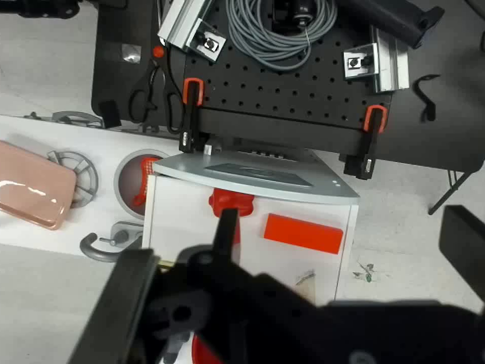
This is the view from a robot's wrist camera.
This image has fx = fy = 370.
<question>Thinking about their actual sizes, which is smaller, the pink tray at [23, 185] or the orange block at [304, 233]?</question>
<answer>orange block</answer>
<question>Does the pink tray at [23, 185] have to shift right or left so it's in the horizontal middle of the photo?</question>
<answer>right</answer>
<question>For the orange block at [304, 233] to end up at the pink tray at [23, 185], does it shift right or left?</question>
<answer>left</answer>
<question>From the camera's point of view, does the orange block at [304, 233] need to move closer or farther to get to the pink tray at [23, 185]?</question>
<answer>farther</answer>
